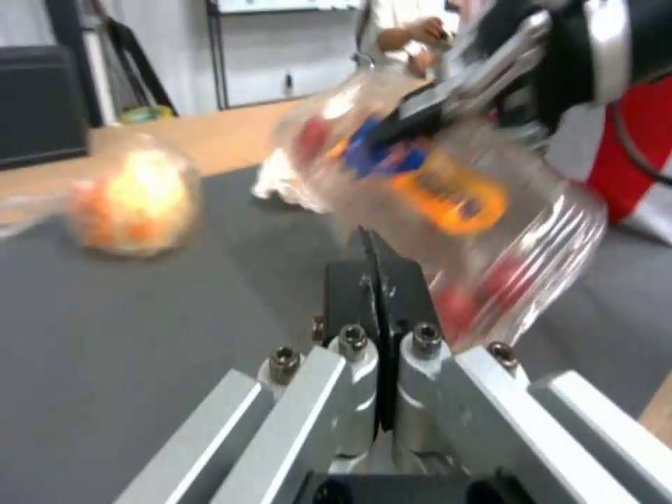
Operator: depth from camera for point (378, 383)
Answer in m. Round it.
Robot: The depth is 0.10 metres.
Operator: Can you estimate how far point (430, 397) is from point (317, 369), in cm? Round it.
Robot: ~3 centimetres
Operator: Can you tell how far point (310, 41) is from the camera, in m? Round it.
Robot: Looks like 3.04 metres.
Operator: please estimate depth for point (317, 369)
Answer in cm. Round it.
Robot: Roughly 8 centimetres.
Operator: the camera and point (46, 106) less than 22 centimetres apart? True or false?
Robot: False.
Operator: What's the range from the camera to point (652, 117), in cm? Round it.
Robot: Point (652, 117) sits about 28 centimetres away.
